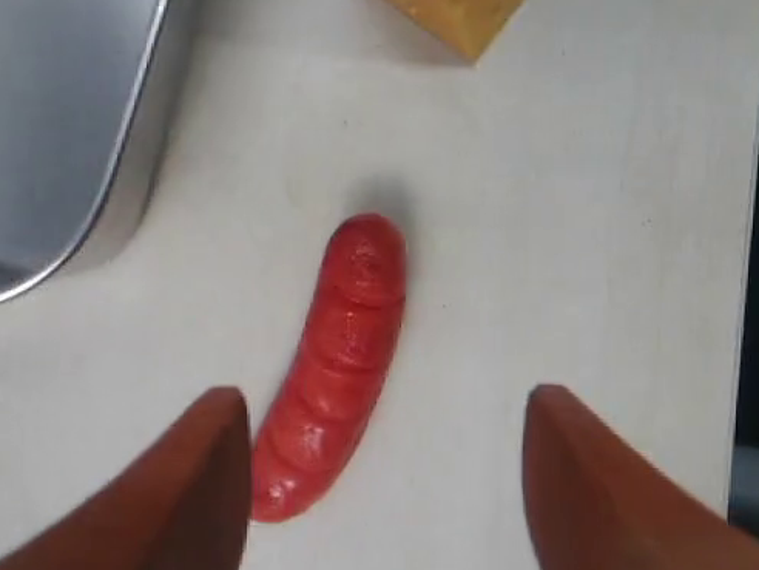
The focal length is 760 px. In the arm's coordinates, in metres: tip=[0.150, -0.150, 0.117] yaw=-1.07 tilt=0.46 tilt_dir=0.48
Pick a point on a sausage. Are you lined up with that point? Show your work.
Sausage: at (313, 425)
Going straight down, the gripper lands at: (380, 388)
Offset right in the picture ≈ -0.018 m
Offset up in the picture ≈ -0.011 m
Picture right, in the arm's axes = (cos(yaw), sin(yaw)) = (cos(-1.07), sin(-1.07)) = (0.480, -0.877)
Picture up, in the arm's axes = (-sin(yaw), cos(yaw)) = (0.877, 0.480)
Move = offset right × picture right + offset up × picture up = -0.018 × (0.480, -0.877) + (-0.011) × (0.877, 0.480) = (-0.018, 0.011) m
New position = tip + move = (0.150, -0.150) + (-0.018, 0.011) = (0.132, -0.139) m
Distance to move = √((-0.018)² + 0.011²) = 0.021 m
Lined up (within 0.02 m)? 0.021 ≥ 0.02, so no
